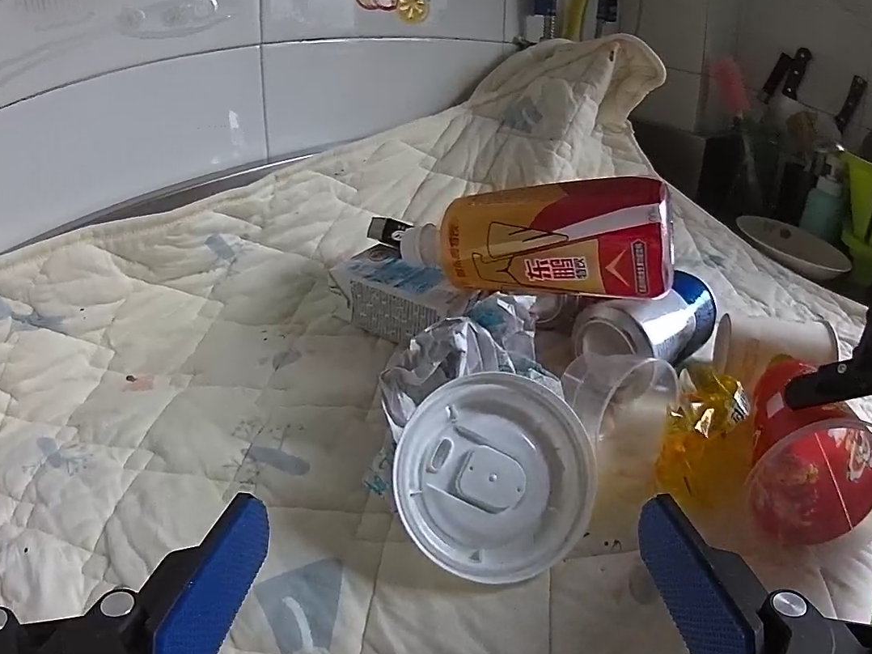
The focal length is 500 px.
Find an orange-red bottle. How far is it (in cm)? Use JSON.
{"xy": [564, 235], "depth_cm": 27.1}
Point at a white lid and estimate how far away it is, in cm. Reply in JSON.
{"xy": [491, 479], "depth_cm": 22.7}
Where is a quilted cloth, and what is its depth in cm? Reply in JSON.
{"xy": [141, 358], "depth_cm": 32.5}
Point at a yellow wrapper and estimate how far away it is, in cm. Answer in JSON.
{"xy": [700, 422], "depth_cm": 22.2}
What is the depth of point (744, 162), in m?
0.700
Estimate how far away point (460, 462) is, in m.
0.228
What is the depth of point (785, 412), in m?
0.216
